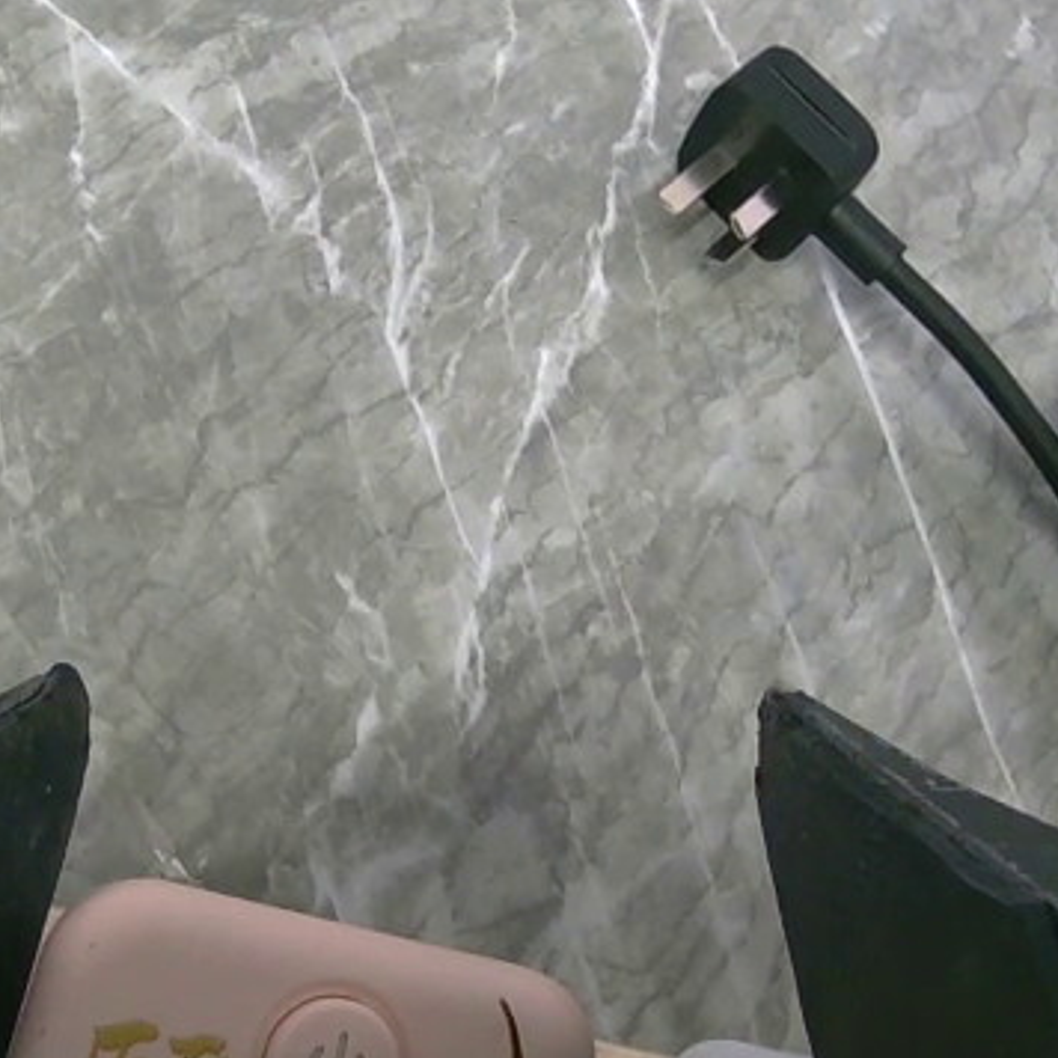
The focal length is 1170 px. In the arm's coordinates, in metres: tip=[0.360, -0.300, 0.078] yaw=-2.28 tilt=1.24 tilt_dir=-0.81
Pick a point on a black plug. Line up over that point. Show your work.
Black plug: at (777, 156)
Spot straight below the gripper: (334, 786)
Gap right in the picture ~ 0.081 m
Gap up in the picture ~ 0.129 m
Picture right, in the arm's axes = (cos(yaw), sin(yaw)) = (cos(-2.28), sin(-2.28)) = (-0.651, -0.759)
Picture up, in the arm's axes = (-sin(yaw), cos(yaw)) = (0.759, -0.651)
Move = gap right * picture right + gap up * picture up = 0.081 * (-0.651, -0.759) + 0.129 * (0.759, -0.651) = (0.045, -0.145) m
Target = tip + move = (0.360, -0.300) + (0.045, -0.145) = (0.405, -0.445) m
Length of the move = sqrt(0.045**2 + (-0.145)**2) = 0.152 m
Lined up to begin with (within 0.02 m)? 0.152 >= 0.02, so no
